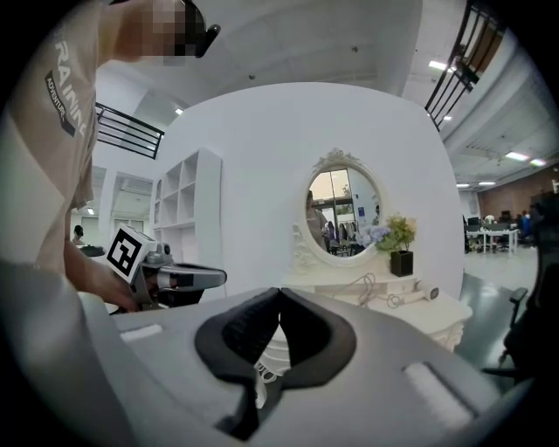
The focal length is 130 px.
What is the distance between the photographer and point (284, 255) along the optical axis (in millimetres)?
904

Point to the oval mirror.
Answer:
(342, 214)

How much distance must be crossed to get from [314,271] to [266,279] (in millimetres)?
372

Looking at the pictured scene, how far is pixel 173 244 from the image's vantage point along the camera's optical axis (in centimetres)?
128.7

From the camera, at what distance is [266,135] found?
1.03 metres

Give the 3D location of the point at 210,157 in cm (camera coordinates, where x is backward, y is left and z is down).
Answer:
(-108.0, 65.6, -62.0)

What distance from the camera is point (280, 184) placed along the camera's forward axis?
94.5 centimetres

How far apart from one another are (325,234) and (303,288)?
14.05 inches

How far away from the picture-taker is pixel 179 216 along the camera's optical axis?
103.8 centimetres

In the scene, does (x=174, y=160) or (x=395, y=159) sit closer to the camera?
(x=395, y=159)

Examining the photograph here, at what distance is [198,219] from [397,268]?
4.432 ft

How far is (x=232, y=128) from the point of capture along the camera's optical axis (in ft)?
3.95

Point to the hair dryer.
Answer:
(423, 292)

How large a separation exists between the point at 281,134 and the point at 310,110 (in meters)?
0.33

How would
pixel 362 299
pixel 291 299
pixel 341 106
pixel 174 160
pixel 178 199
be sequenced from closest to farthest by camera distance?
pixel 291 299 < pixel 362 299 < pixel 341 106 < pixel 178 199 < pixel 174 160

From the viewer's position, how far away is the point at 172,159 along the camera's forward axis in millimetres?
1684

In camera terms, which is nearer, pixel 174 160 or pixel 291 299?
pixel 291 299

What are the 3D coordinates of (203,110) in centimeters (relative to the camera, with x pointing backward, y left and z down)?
(-152.3, 119.5, -177.9)

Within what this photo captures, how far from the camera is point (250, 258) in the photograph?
39.97 inches
